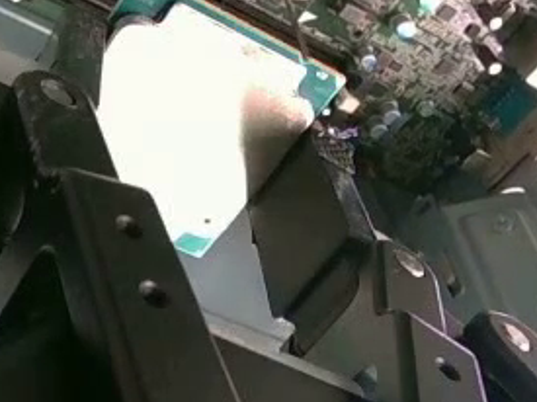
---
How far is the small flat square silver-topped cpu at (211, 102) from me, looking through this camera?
~14.4 cm

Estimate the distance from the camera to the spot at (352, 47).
~34.1 cm

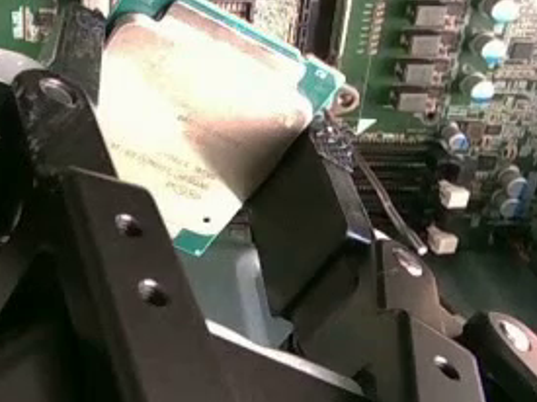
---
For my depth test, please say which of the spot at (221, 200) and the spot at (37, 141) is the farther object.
the spot at (221, 200)

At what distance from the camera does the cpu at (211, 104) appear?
~14.4 cm

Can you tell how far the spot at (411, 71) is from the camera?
~27.2 cm

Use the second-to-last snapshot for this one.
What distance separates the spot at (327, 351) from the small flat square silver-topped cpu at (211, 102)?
~5.1 cm

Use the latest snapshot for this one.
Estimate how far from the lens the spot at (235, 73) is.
~14.3 cm

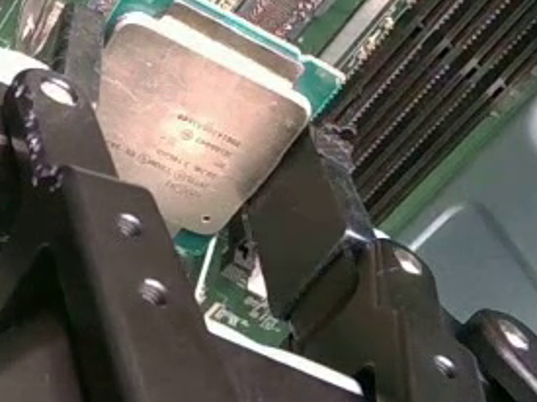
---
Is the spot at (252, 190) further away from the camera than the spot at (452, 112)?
no

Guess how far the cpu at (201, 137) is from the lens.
~14.9 cm

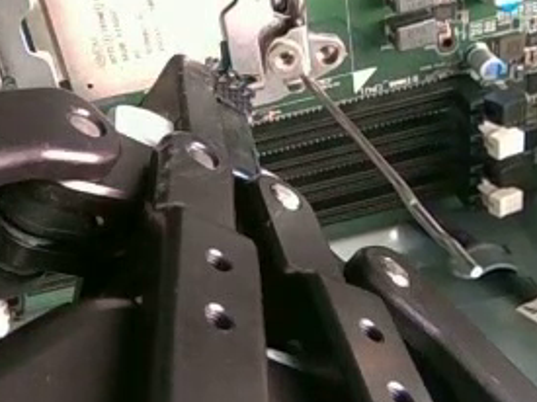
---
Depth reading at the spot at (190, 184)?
~11.3 cm

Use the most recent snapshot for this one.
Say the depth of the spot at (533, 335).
~21.4 cm

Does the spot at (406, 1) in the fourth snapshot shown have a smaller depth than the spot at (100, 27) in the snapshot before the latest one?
no

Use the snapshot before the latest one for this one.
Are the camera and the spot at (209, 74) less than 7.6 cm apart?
no

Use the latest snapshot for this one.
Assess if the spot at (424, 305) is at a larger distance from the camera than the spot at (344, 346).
yes

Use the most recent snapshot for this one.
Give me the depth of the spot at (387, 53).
~20.9 cm

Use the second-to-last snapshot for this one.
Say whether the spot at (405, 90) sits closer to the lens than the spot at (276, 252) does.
no

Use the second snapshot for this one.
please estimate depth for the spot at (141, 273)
~8.2 cm

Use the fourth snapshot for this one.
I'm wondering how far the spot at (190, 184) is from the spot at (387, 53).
~11.1 cm

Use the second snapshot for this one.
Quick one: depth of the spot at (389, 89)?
~28.0 cm

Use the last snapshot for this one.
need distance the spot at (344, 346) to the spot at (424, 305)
~2.8 cm

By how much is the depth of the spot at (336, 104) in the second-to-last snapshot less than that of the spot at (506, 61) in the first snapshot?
13.3 cm

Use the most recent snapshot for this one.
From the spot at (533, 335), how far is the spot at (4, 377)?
~16.9 cm

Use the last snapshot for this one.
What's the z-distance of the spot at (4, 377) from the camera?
~7.3 cm

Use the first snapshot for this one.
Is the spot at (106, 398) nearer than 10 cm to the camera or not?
yes

